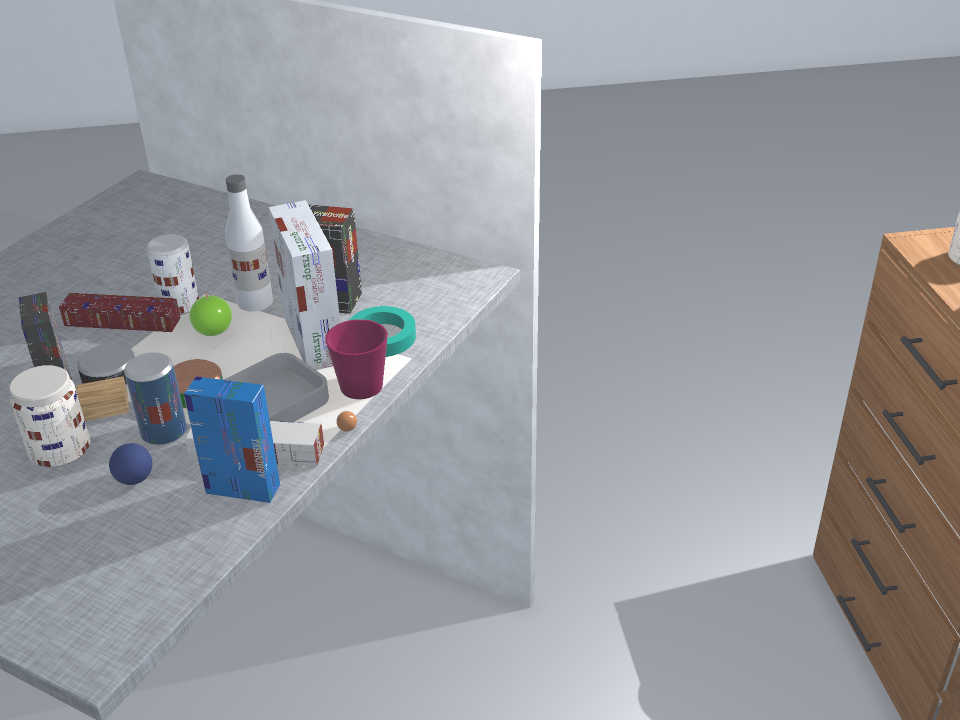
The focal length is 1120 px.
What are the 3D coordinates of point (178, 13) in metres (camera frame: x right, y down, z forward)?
(-0.561, -0.644, 2.092)

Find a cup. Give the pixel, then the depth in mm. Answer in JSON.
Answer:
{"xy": [360, 367], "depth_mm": 1638}

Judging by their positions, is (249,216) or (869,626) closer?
(249,216)

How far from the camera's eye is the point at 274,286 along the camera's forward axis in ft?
6.386

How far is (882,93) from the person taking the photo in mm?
4808

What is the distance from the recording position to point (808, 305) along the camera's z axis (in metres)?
3.503

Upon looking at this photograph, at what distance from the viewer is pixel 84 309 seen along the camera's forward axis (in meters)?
1.831

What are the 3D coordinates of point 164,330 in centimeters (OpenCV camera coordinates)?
(-51.5, -4.8, 183.6)

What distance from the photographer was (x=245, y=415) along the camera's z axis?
142.1cm

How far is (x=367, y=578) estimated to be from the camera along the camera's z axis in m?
2.615

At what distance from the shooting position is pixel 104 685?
127.1 centimetres

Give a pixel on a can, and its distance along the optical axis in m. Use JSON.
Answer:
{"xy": [173, 270], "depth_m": 1.824}

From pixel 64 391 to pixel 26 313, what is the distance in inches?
5.53

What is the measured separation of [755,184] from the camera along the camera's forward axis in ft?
13.646

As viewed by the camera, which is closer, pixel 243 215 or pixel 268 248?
pixel 243 215

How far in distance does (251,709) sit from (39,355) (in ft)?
3.445

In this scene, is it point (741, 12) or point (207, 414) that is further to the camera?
point (741, 12)

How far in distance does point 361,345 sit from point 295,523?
46.12 inches

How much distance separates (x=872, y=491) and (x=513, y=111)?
108.9 centimetres
